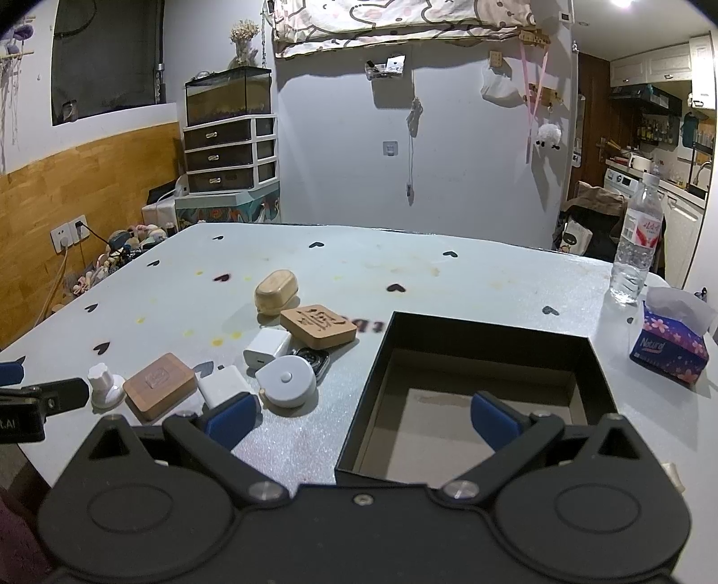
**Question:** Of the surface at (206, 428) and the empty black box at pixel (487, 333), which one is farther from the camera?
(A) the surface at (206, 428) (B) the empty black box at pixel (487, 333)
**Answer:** B

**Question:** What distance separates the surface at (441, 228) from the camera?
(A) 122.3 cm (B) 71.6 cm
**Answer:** A

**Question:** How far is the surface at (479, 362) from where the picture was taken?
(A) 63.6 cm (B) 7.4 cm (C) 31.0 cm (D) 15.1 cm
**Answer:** C

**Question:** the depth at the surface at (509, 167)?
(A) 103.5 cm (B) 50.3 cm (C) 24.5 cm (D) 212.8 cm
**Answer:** A

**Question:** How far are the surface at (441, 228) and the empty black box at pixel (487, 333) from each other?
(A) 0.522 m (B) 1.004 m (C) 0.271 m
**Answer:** B

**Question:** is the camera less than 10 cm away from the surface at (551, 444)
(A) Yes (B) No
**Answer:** A

